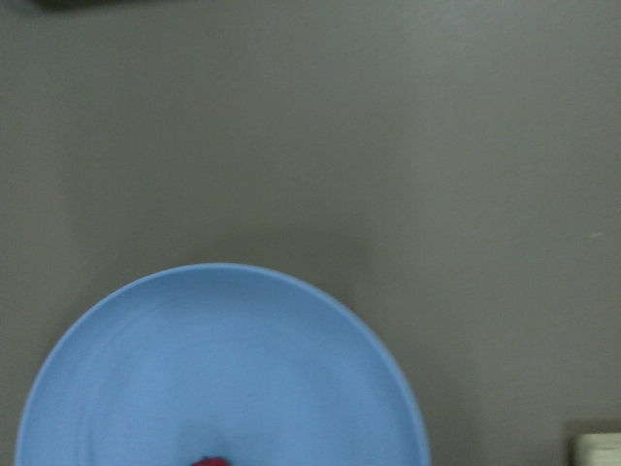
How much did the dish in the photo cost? I can't tell its price from the photo.
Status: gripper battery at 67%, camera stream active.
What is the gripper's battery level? 67%
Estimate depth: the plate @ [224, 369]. around 10.2 inches
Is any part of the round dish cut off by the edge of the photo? Yes, its lower part.
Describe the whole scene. A round blue plate sits on a plain grey-brown surface, with its lower part out of frame. A small red object is partly visible on it at the bottom edge of the photo. A pale object shows in the bottom right corner, and something dark is at the top left edge.
